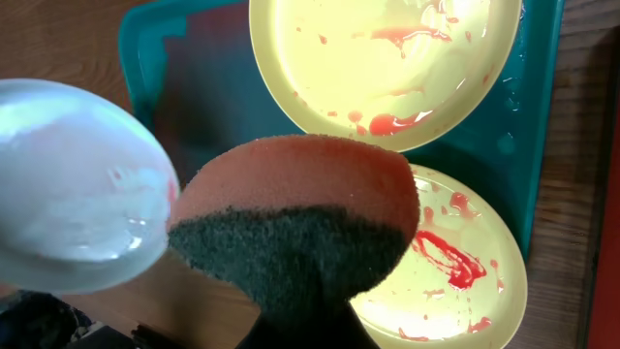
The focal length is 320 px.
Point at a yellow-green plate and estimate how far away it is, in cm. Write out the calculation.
Position in the image: (380, 68)
Endpoints: (263, 75), (497, 75)
Apparent size = 497 - 263 = 234 px
Physical size ≈ 17.5 cm
Distance = focal length * physical size / apparent size = 320 * 17.5 / 234 = 23.9 cm
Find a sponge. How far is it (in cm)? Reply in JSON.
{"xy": [295, 214], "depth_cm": 6.9}
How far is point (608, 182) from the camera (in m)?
0.198
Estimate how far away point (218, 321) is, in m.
0.473
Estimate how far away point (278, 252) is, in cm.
6.9
